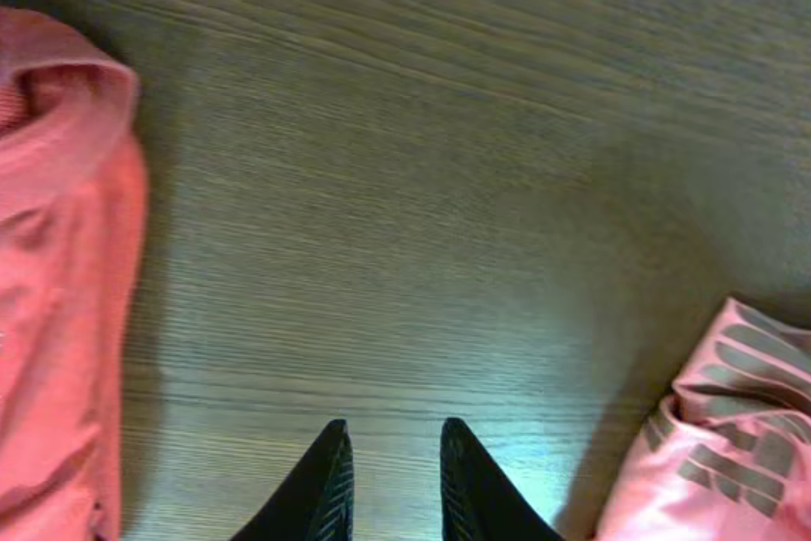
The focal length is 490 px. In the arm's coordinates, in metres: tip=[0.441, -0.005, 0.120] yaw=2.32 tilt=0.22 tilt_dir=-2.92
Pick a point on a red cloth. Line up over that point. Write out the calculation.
Red cloth: at (30, 163)
Going straight down, the gripper lands at: (367, 270)
Offset right in the picture ~ -0.108 m
Offset up in the picture ~ 0.050 m
Picture right, in the arm's axes = (cos(yaw), sin(yaw)) = (cos(2.32), sin(2.32)) = (-0.681, 0.732)
Picture up, in the arm's axes = (-sin(yaw), cos(yaw)) = (-0.732, -0.681)
Move = offset right * picture right + offset up * picture up = -0.108 * (-0.681, 0.732) + 0.050 * (-0.732, -0.681) = (0.037, -0.113) m
New position = tip + move = (0.441, -0.005) + (0.037, -0.113) = (0.478, -0.118) m
Length of the move = sqrt(0.037**2 + (-0.113)**2) = 0.119 m
Lined up to begin with (within 0.02 m)? 0.119 >= 0.02, so no
